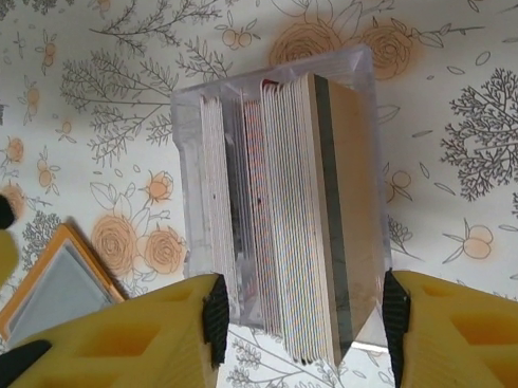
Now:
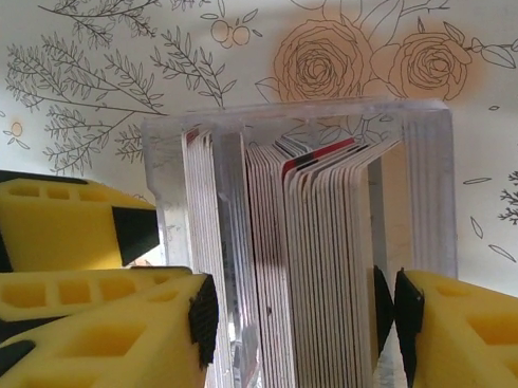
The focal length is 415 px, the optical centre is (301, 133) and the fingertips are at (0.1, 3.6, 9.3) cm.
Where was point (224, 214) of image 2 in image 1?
[229, 150]
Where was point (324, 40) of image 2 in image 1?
[306, 38]
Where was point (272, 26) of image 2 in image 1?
[267, 31]
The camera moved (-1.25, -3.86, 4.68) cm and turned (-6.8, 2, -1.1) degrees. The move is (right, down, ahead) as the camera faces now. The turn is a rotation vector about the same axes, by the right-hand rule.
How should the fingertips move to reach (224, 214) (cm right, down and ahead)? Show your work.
In image 1: (229, 150)
Lens distortion: small
Without the rotation = (229, 150) rotated by (6.8, -2, 1.1) degrees = (214, 99)
Parallax in y = 99 - 214 = -115 px
Pixels from centre = 99 - 133 = -34 px
Depth = (focal length × move down - pixels from centre × move ahead) / parallax = (415 × (-3.86) - (-34) × 4.68) / (-115) = (-1601.9 - (-159.12)) / (-115) = -1442.78 / (-115) = 12.5 cm
Right of the camera = (x - centre x) × depth / focal length = (224 - 301) × 12.5 / 415 = -2.3 cm
Down from the camera = (y - centre y) × depth / focal length = (214 - 133) × 12.5 / 415 = 2.4 cm
Offset = (right, down, depth) - fingertips = (-2.3, 2.4, 12.5) - (0.1, 3.6, 9.3) = (-2.4, -1.2, 3.2) cm
Is that point where the fingertips would close? no
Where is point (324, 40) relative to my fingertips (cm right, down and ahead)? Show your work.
In image 1: (306, 38)
Lens distortion: small
Without the rotation = (306, 38) rotated by (6.8, -2, 1.1) degrees = (294, -16)
Parallax in y = -16 - 40 = -56 px
Pixels from centre = -16 - 133 = -149 px
Depth = (focal length × move down - pixels from centre × move ahead) / parallax = (415 × (-3.86) - (-149) × 4.68) / (-56) = (-1601.9 - (-697.32)) / (-56) = -904.58 / (-56) = 16.2 cm
Right of the camera = (x - centre x) × depth / focal length = (324 - 301) × 16.2 / 415 = 0.9 cm
Down from the camera = (y - centre y) × depth / focal length = (40 - 133) × 16.2 / 415 = -3.6 cm
Offset = (right, down, depth) - fingertips = (0.9, -3.6, 16.2) - (0.1, 3.6, 9.3) = (0.8, -7.2, 6.9) cm
Is that point where the fingertips would close? no
